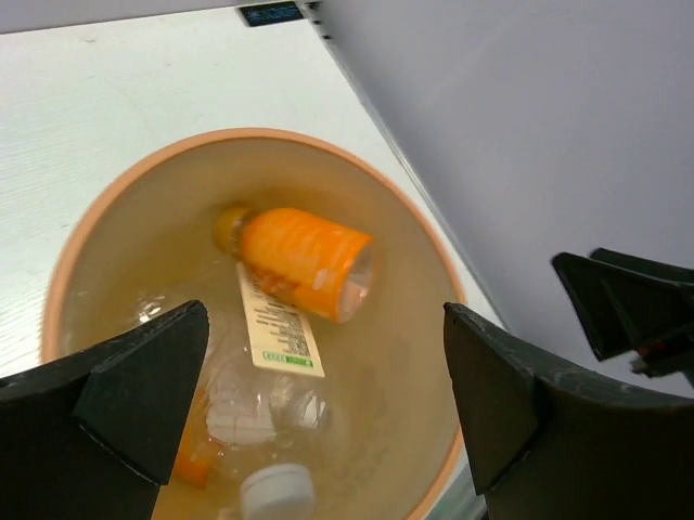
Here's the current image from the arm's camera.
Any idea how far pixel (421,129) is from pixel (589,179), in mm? Roughly 255 millimeters.
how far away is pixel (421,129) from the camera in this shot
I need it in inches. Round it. 26 inches, roughly.
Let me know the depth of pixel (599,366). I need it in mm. Its depth is about 639 millimeters.
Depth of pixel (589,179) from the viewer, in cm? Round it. 53 centimeters from the camera.
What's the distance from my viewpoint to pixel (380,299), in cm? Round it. It's roughly 34 centimeters from the lens.
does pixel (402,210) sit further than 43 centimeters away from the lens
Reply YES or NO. NO
